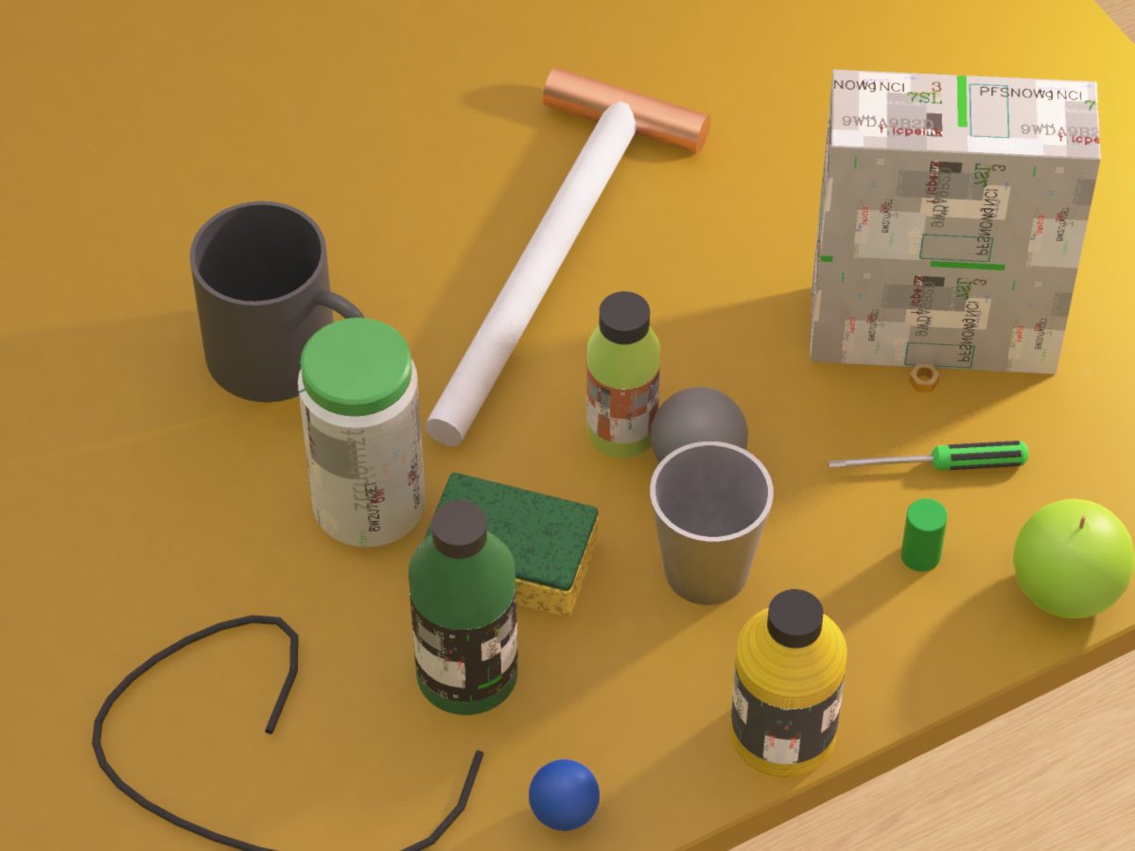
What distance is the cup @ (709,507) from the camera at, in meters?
About 1.79 m from the camera.
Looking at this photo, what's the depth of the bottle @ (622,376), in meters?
It's roughly 1.79 m from the lens.
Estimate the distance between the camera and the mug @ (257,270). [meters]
1.90 m, roughly.
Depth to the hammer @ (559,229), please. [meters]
Roughly 1.93 m from the viewpoint.
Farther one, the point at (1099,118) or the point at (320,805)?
The point at (1099,118) is the more distant one.
